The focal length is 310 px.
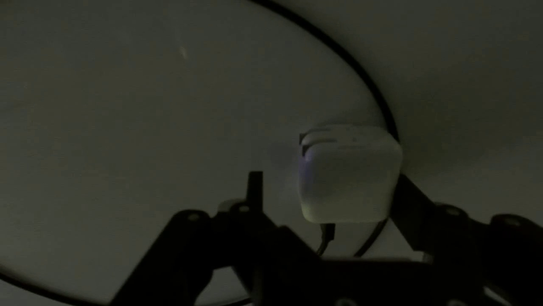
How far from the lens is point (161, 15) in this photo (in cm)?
13.9

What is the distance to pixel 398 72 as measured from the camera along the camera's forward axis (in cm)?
15.6

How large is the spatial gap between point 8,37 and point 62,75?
0.083 ft

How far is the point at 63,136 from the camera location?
16.3cm

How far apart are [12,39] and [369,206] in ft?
0.603

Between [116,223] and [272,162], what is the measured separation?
10.4 centimetres

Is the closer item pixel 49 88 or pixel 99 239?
pixel 49 88

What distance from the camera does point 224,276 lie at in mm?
216

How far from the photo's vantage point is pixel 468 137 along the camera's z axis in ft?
0.574

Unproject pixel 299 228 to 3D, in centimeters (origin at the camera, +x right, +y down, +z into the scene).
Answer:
(1.7, 4.7, 20.0)

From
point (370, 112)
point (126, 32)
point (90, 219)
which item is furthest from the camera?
point (90, 219)

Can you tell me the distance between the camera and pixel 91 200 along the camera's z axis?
18.2 cm

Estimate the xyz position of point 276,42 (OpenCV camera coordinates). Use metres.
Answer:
(0.002, -0.053, 0.147)

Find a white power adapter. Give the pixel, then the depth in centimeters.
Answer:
(349, 182), 14.9 centimeters

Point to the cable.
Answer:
[360, 70]

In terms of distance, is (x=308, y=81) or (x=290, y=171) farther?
(x=290, y=171)

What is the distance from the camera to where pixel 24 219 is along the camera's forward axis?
18.6 centimetres

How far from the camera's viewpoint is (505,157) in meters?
0.182
